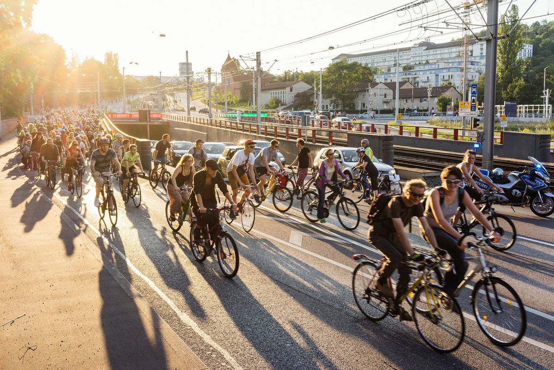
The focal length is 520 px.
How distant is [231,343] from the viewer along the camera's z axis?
221 inches

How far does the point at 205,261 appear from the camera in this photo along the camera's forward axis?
8.94 metres

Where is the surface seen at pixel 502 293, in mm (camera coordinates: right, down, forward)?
(2315, 1107, 5316)

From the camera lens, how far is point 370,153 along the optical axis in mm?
15641

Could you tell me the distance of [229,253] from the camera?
793 centimetres

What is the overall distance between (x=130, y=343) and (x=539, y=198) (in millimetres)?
10817

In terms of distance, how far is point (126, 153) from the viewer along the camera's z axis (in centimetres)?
1446

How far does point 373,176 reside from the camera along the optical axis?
1413 cm

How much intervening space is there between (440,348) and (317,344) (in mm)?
1273

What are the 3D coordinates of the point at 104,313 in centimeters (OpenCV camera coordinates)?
(-209, 155, 629)

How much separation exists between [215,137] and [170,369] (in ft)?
130

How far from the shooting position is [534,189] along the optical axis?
41.5ft

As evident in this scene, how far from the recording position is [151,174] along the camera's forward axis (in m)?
18.7

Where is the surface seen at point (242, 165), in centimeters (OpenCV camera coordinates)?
(-80, -45, 1203)

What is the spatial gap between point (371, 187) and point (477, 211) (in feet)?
27.0

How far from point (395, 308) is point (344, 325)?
2.13ft

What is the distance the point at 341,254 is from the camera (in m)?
9.22

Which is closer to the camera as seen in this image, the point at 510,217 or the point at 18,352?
the point at 18,352

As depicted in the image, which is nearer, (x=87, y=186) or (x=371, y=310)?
(x=371, y=310)

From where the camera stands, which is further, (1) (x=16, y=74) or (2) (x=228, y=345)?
(1) (x=16, y=74)

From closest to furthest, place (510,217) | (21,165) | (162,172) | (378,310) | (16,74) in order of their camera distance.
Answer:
(378,310) → (510,217) → (162,172) → (21,165) → (16,74)

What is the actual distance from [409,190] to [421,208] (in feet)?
0.99

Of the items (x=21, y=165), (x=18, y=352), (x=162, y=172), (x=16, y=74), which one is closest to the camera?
(x=18, y=352)
